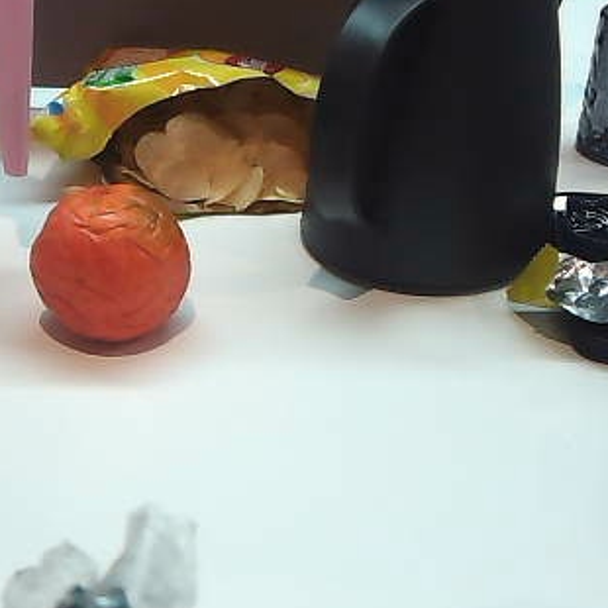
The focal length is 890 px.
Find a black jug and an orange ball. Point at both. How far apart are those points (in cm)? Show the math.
Black jug: pixel (436, 122), depth ≈ 41.9 cm
Orange ball: pixel (110, 255), depth ≈ 38.4 cm
Gap across the image ≈ 16.3 cm
Depth gap = 41.9 - 38.4 = 3.5 cm
Total distance = √(gap across the image² + depth gap²) = √(16.3² + 3.5²) = 16.7 cm
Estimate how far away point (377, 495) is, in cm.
33.1
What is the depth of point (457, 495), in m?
0.331
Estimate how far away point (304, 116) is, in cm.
56.9
